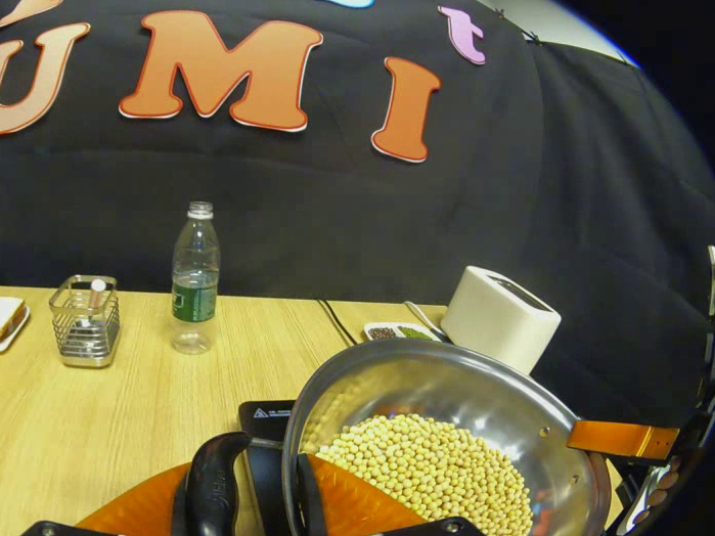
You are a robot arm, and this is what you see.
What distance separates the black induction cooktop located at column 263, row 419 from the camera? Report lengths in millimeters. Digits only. 251
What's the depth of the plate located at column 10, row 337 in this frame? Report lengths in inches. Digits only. 9.4
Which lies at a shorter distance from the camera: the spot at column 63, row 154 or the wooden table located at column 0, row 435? wooden table located at column 0, row 435
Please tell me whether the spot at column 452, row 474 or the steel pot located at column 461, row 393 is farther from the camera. steel pot located at column 461, row 393
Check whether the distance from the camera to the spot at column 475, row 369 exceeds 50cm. Nope
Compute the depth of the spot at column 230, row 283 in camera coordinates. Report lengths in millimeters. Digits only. 671
